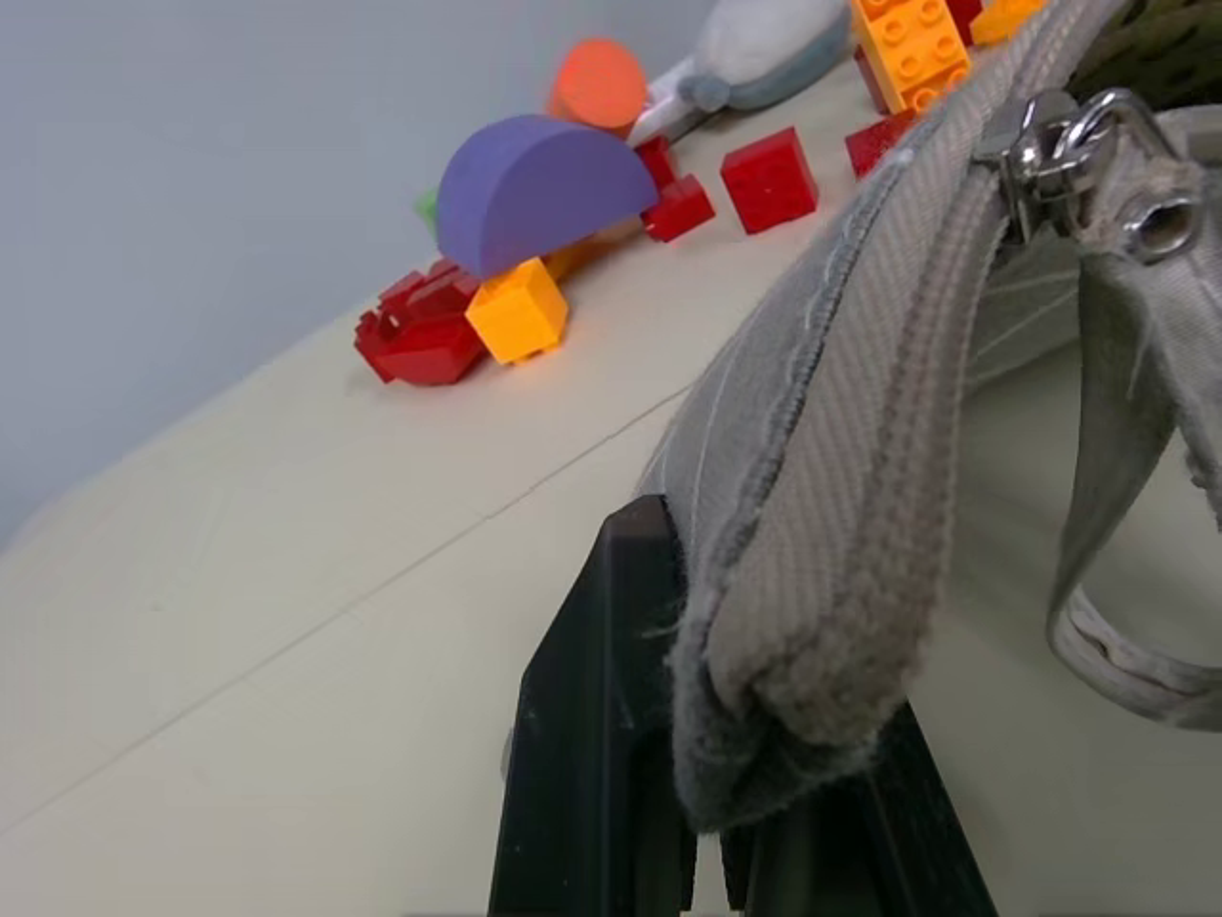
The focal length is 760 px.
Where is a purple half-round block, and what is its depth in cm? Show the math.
Position in the image: (537, 182)
Edge pixels: (437, 224), (625, 143)
Span in pixels = sqrt((625 - 437)**2 + (224 - 143)**2) = 205 px
Actual span ~ 9.3 cm
Depth = focal length * actual span / span in pixels = 760 * 9.3 / 205 = 34.5 cm
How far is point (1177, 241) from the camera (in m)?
0.061
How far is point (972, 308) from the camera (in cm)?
6.1
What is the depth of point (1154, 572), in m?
0.120
